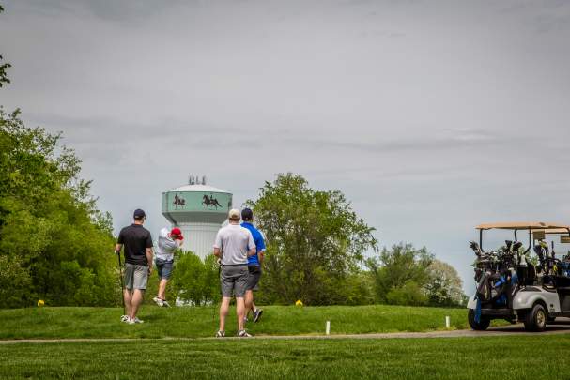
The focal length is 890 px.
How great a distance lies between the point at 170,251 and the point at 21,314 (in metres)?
3.68

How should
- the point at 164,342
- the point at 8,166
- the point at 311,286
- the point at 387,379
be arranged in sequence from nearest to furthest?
1. the point at 387,379
2. the point at 164,342
3. the point at 8,166
4. the point at 311,286

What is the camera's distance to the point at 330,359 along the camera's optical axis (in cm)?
1089

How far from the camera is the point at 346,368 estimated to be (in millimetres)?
10000

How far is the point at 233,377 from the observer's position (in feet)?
30.2

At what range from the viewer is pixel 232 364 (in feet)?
33.9

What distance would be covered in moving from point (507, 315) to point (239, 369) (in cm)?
1029

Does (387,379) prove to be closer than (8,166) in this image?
Yes

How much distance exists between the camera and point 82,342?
14578 mm

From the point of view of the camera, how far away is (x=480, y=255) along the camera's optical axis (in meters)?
19.1

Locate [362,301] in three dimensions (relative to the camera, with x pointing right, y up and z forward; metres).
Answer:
(5.82, -8.35, 66.81)

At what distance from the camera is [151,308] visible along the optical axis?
20.8m

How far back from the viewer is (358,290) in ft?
214

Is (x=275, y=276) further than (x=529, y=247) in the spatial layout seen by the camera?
Yes

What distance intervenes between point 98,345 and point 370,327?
788 centimetres

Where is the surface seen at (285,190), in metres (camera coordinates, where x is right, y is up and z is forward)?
(0.00, -0.07, 67.56)

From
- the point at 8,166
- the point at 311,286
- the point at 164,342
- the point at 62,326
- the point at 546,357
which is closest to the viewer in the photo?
the point at 546,357

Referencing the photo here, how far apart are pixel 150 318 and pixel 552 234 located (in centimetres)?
1023

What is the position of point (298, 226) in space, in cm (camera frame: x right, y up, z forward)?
(86, -239, 5838)

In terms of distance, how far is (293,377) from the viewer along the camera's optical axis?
919 centimetres

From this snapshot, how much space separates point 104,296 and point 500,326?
4387cm

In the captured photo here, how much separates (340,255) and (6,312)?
4400cm

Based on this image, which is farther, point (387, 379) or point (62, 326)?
point (62, 326)
